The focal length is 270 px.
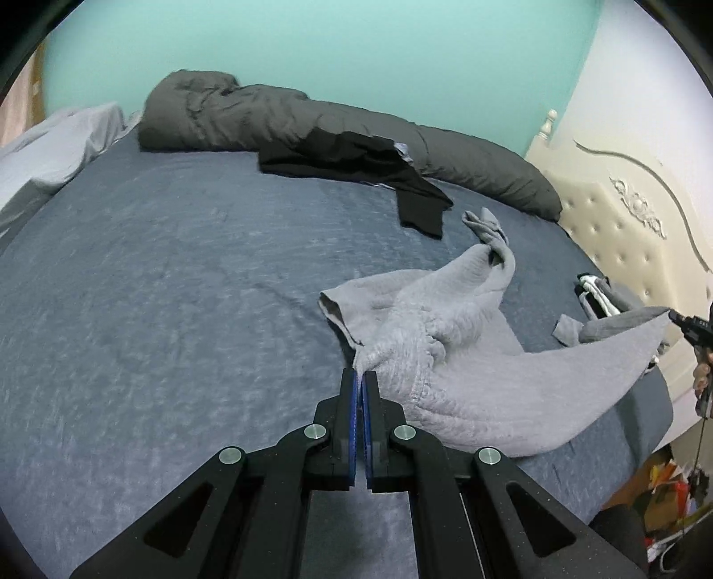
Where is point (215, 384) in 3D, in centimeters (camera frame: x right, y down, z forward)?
(-15.4, 8.8, 25.6)

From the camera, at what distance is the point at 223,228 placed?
1.416 feet

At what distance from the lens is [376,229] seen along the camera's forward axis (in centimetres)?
56.3

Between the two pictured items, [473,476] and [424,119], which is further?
[424,119]

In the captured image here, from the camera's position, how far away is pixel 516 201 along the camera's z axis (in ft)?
3.223

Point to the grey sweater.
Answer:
[468,356]

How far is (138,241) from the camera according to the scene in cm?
34.7

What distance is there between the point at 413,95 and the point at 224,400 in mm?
1289

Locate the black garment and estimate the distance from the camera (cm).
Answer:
(357, 160), 65.7 cm

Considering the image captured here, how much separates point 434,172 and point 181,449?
1005mm

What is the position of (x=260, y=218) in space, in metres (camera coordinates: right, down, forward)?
(-0.185, -0.160, 0.481)

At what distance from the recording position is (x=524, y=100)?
0.944 m

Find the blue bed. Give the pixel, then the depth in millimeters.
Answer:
[178,289], 318 millimeters

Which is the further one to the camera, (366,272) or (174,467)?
(366,272)

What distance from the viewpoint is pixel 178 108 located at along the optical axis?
496 mm

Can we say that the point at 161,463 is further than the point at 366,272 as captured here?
No

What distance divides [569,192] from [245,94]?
143.8 centimetres

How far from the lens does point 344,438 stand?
77mm

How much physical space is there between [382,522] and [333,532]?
5.3cm

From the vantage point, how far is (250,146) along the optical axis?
65.5 cm
